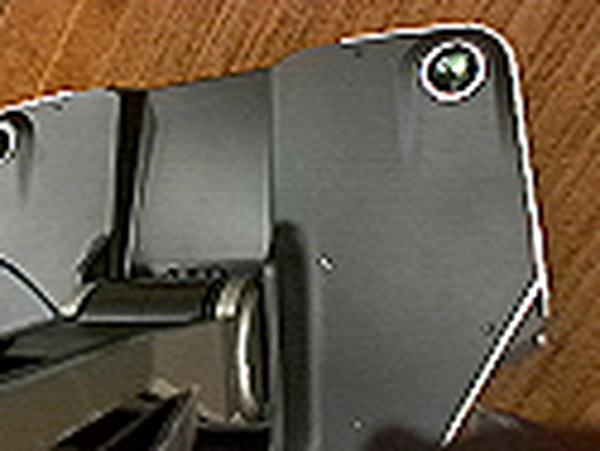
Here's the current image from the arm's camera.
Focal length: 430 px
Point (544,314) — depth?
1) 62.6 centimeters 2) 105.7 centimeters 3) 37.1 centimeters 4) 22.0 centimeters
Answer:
3
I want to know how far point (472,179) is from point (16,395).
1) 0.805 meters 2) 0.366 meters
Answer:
2
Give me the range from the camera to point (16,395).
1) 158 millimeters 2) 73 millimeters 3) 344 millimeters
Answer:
1
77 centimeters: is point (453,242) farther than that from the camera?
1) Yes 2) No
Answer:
2
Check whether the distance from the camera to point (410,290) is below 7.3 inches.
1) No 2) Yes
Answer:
1
